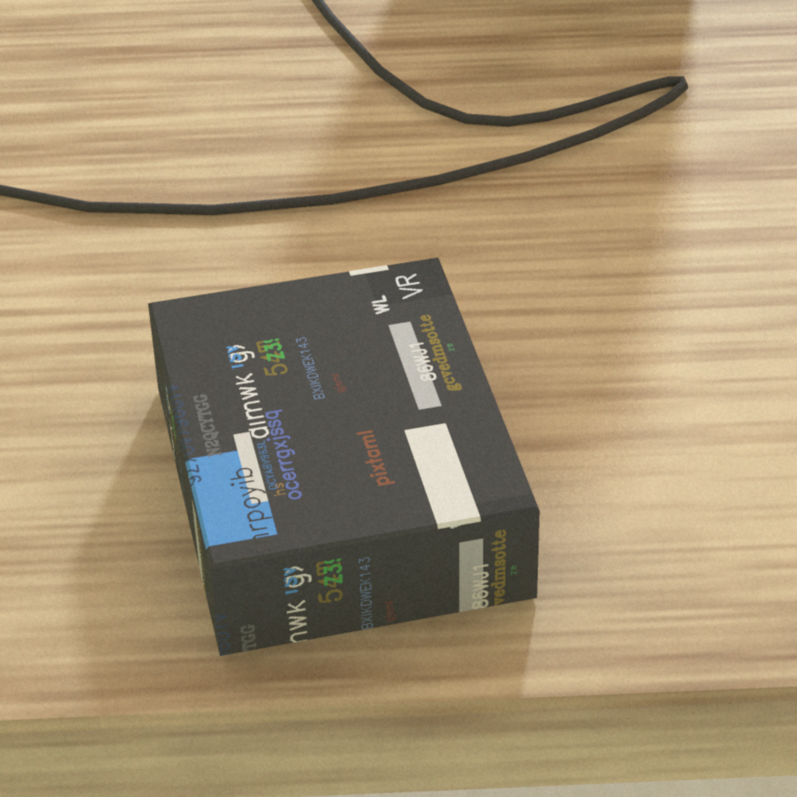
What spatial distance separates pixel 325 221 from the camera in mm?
625

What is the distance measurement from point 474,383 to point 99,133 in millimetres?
183

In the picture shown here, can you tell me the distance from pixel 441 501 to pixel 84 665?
3.44 inches

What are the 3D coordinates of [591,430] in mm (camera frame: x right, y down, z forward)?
(48, 8, 559)

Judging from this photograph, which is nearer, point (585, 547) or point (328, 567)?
point (328, 567)

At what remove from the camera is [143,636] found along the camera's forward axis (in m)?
0.51

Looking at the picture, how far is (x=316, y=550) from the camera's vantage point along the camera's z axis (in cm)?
48.9

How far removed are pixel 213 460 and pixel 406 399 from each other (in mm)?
48

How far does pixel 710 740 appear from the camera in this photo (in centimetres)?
50.3

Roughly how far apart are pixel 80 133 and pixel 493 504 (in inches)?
8.71

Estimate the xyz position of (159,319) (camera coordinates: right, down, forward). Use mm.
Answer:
(-58, -19, 548)

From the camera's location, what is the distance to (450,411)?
52.1cm

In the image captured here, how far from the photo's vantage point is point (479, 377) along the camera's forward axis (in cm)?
53.0

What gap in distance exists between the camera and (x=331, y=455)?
0.51 m

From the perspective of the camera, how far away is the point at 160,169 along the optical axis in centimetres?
64.5

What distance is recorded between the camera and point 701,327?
588 millimetres

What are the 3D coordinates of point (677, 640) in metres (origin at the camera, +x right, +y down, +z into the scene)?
(0.062, 0.054, 0.506)

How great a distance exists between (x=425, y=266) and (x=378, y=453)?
0.07 m

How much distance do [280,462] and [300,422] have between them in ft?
0.05
